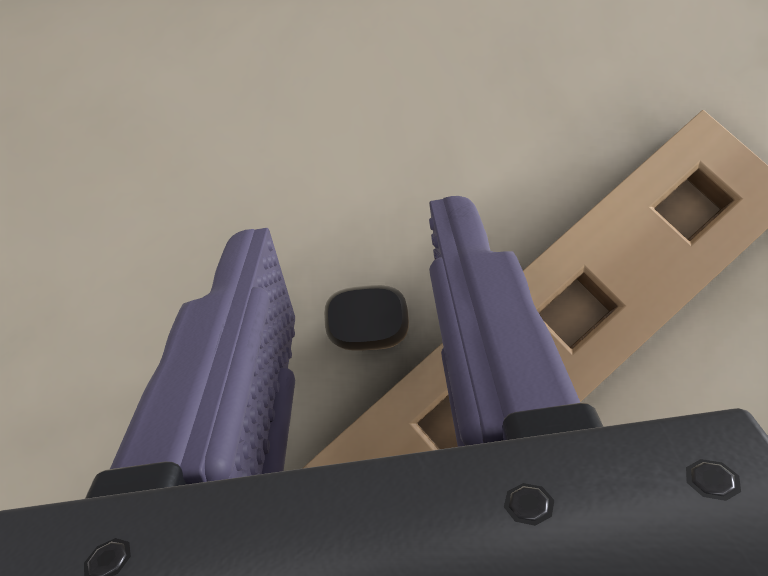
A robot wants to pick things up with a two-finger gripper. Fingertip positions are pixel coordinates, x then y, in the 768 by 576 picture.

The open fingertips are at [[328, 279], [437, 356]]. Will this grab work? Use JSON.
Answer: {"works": true}

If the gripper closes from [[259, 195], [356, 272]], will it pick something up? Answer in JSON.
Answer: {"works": false, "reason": "finger_hits_object"}

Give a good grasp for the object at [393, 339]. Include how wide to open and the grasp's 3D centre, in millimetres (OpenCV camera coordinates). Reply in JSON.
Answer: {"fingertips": [[373, 266], [375, 389]], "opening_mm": 40, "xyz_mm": [-3, 12, 196]}

